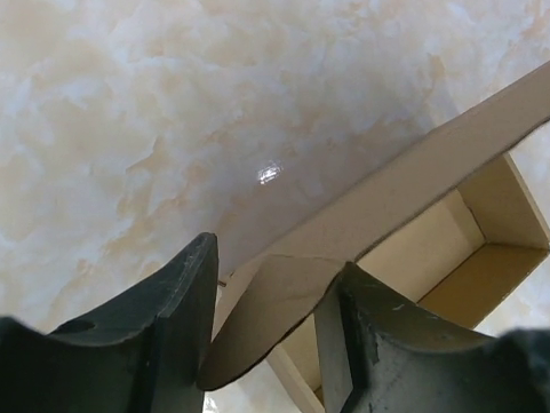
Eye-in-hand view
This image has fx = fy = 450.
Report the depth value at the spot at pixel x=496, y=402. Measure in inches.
1.5 in, roughly.

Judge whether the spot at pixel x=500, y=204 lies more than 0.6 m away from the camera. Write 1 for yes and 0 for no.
0

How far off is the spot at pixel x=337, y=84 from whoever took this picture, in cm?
Estimated at 29.7 cm.

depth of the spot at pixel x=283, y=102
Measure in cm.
Maybe 28.3 cm.

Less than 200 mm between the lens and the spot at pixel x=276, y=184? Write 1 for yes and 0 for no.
0

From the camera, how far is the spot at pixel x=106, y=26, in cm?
I'd say 25.0 cm.

